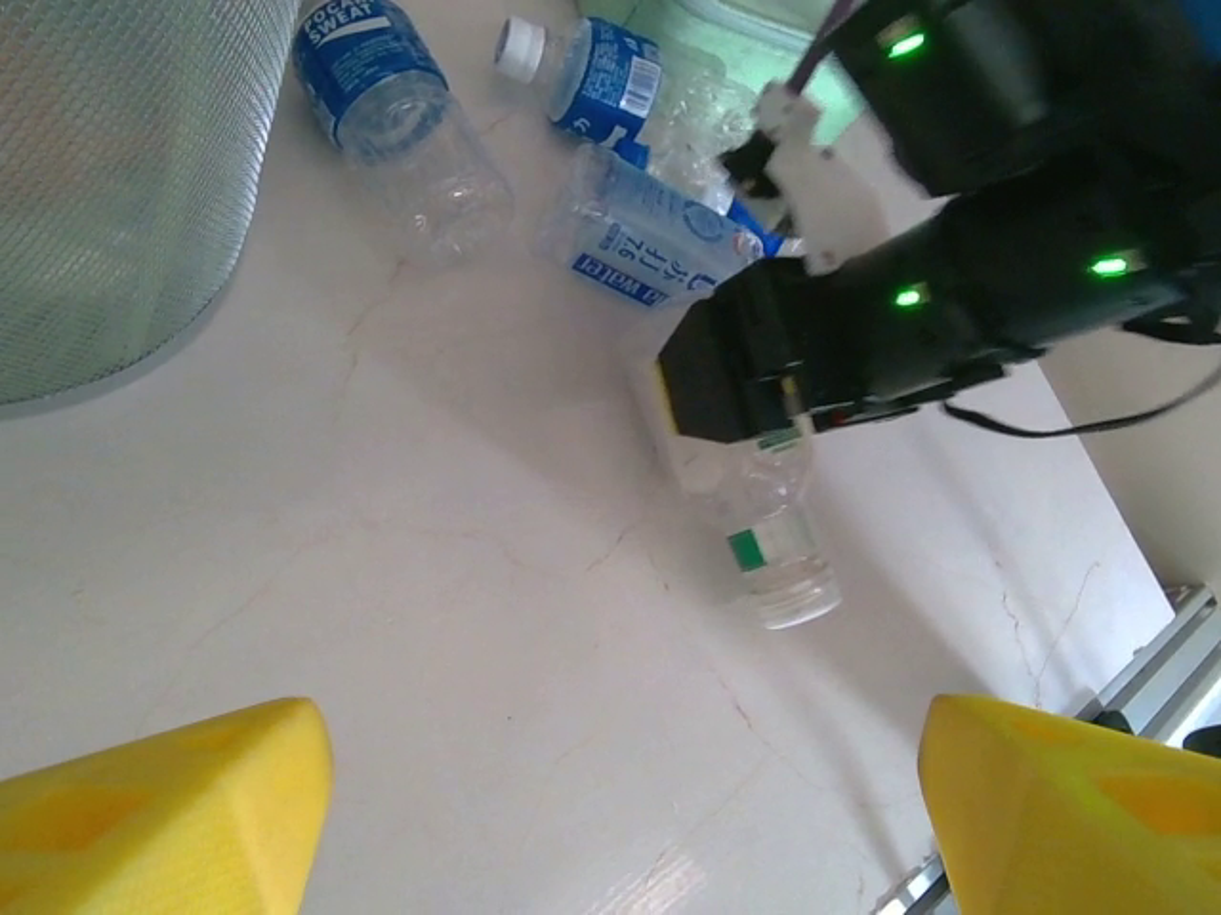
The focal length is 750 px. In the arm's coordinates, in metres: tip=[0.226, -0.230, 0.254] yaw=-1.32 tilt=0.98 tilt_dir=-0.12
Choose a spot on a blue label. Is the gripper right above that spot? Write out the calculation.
Blue label: pixel (620, 84)
Going straight down, the gripper lands at: (324, 783)
Error right in the image ≈ 0.097 m
Error up in the image ≈ 0.364 m
Image right, in the arm's axes = (cos(yaw), sin(yaw)) = (cos(-1.32), sin(-1.32)) = (0.248, -0.969)
Image up, in the arm's axes = (-sin(yaw), cos(yaw)) = (0.969, 0.248)
Move = error right × image right + error up × image up = 0.097 × (0.248, -0.969) + 0.364 × (0.969, 0.248) = (0.377, -0.004) m
Goal = tip + move = (0.226, -0.230) + (0.377, -0.004) = (0.603, -0.234) m
Distance to move = √(0.377² + (-0.004)²) = 0.377 m
Lined up (within 0.02 m)? 0.377 ≥ 0.02, so no
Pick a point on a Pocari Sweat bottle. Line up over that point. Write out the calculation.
Pocari Sweat bottle: pixel (374, 84)
Going straight down, the gripper lands at: (324, 783)
Error right in the image ≈ -0.031 m (measured parallel to the ground, though from here the point appears right of the landing spot)
Error up in the image ≈ 0.293 m
Image right, in the arm's axes = (cos(yaw), sin(yaw)) = (cos(-1.32), sin(-1.32)) = (0.248, -0.969)
Image up, in the arm's axes = (-sin(yaw), cos(yaw)) = (0.969, 0.248)
Move = error right × image right + error up × image up = -0.031 × (0.248, -0.969) + 0.293 × (0.969, 0.248) = (0.276, 0.103) m
Goal = tip + move = (0.226, -0.230) + (0.276, 0.103) = (0.502, -0.127) m
Distance to move = √(0.276² + 0.103²) = 0.295 m
Lined up before moving (within 0.02 m)? 0.295 ≥ 0.02, so no
